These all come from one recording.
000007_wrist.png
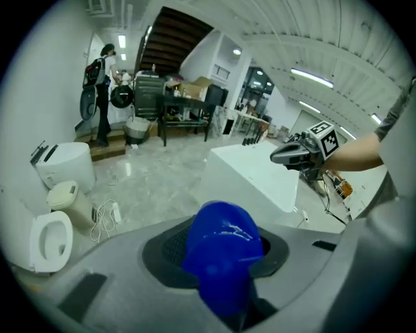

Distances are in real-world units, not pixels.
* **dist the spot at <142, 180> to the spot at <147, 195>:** 0.23 m
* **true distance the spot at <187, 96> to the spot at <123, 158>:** 1.66 m
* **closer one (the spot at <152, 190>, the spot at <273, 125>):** The spot at <152, 190>
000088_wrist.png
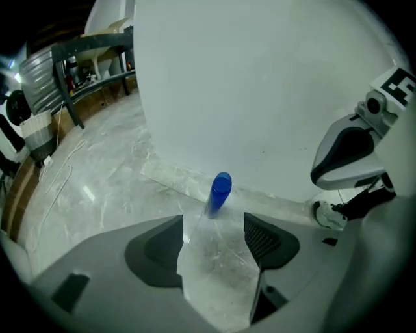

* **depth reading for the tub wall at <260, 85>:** 0.13 m
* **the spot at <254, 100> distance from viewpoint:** 0.16 m
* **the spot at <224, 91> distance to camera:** 0.16 m
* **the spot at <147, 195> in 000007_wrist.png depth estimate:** 0.95 m
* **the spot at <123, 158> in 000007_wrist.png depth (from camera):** 1.24 m
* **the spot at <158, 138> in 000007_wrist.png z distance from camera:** 1.91 m
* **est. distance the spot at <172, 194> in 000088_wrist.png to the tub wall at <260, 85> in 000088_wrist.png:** 0.37 m
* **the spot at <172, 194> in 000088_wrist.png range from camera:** 0.31 m
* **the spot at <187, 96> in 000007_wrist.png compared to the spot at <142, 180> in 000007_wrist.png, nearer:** The spot at <142, 180> in 000007_wrist.png
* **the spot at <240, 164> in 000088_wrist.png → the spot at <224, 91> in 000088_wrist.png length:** 0.20 m
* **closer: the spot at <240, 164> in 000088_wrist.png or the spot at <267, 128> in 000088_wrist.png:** The spot at <267, 128> in 000088_wrist.png
